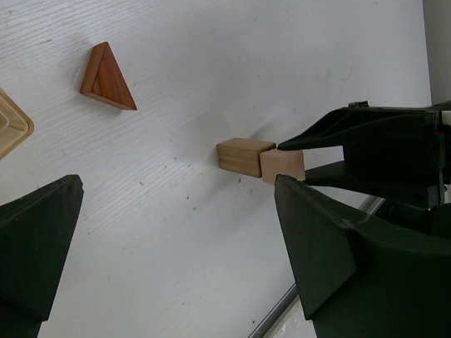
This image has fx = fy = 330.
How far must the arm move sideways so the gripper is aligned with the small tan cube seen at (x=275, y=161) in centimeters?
8.7 cm to the right
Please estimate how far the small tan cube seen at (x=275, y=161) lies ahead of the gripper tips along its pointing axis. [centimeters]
9.7 cm
